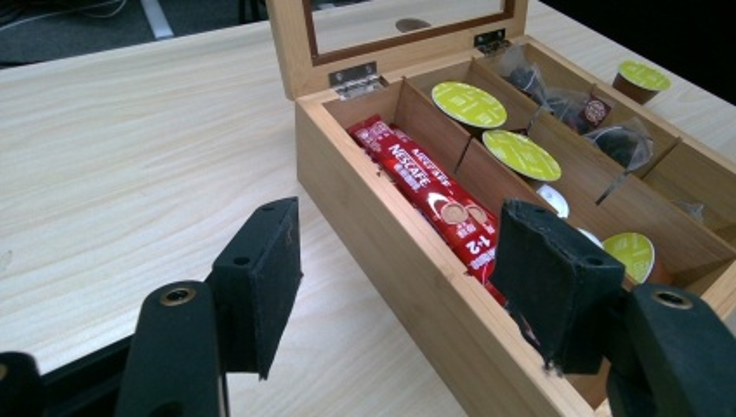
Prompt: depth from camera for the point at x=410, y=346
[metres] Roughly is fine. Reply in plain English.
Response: The depth of the point at x=410, y=346 is 0.22 metres.

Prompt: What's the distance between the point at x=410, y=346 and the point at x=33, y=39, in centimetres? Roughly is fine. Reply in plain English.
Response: The Euclidean distance from the point at x=410, y=346 to the point at x=33, y=39 measures 191 centimetres.

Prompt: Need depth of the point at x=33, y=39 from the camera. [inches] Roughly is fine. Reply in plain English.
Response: The camera sees the point at x=33, y=39 at a depth of 56 inches.

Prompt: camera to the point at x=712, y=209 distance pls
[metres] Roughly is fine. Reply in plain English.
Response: The distance from the camera to the point at x=712, y=209 is 0.26 metres.

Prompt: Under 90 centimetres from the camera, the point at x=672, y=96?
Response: Yes.

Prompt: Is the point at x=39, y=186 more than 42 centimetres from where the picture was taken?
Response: No.

